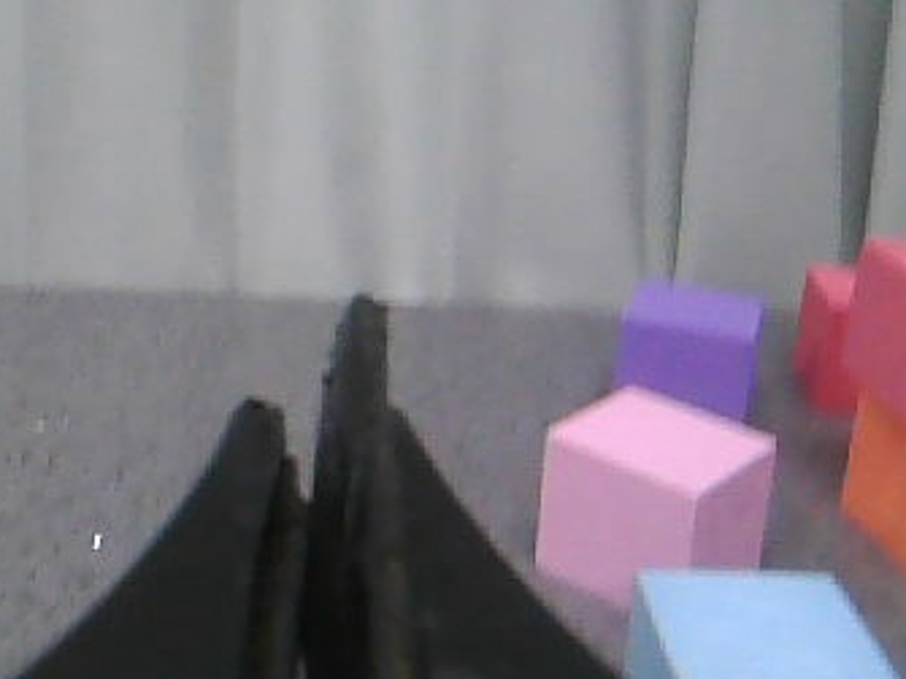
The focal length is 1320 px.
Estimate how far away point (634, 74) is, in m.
0.769
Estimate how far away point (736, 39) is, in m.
0.739
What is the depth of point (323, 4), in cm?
75.4
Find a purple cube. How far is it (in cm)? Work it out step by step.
Location: (688, 339)
Opposite edges: (619, 337), (755, 359)
Size in pixels = sqrt((755 - 619)^2 + (359 - 337)^2) = 138 px
Actual size: about 6.0 cm
Distance = focal length * actual size / size in pixels = 1320 * 6.0 / 138 = 57.4 cm
